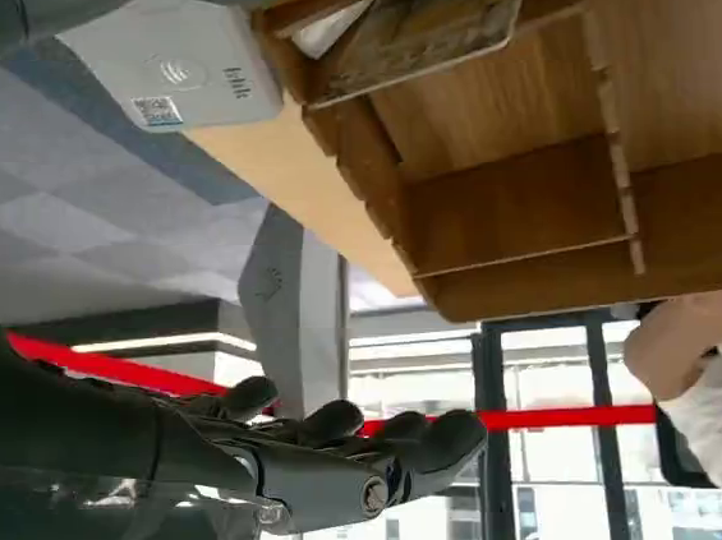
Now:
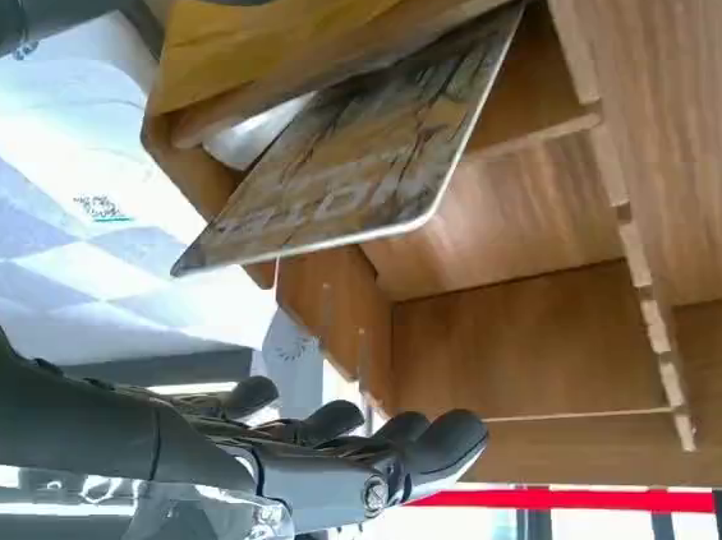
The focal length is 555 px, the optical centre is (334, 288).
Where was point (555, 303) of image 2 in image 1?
[542, 172]
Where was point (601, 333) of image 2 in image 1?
[578, 190]
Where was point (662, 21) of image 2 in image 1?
out of view
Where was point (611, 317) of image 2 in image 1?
[585, 177]
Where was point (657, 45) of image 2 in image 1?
out of view
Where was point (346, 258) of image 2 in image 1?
[379, 142]
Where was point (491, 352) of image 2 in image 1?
[493, 214]
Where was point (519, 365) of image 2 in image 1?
[516, 220]
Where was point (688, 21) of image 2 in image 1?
out of view
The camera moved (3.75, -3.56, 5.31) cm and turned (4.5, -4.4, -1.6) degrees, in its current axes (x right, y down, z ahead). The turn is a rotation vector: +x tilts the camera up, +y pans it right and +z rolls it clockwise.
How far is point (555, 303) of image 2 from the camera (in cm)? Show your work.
In image 1: (542, 172)
Lens distortion: small
With the camera's turn undone = (542, 172) rotated by (-4.5, 4.4, 1.6) degrees = (592, 220)
Shift in y = 220 − 303 = -83 px
Pixels from centre = 220 − 288 = -68 px
Depth = (focal length × move down − pixels from centre × move ahead) / shift = (555 × (-3.56) − (-68) × 5.31) / (-83) = (-1975.8 − (-361.08)) / (-83) = -1614.72 / (-83) = 19.5 cm
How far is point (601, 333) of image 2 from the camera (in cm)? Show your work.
In image 1: (578, 190)
Lens distortion: small
With the camera's turn undone = (578, 190) rotated by (-4.5, 4.4, 1.6) degrees = (630, 239)
Shift in y = 239 − 333 = -94 px
Pixels from centre = 239 − 288 = -49 px
Depth = (focal length × move down − pixels from centre × move ahead) / shift = (555 × (-3.56) − (-49) × 5.31) / (-94) = (-1975.8 − (-260.19)) / (-94) = -1715.61 / (-94) = 18.3 cm
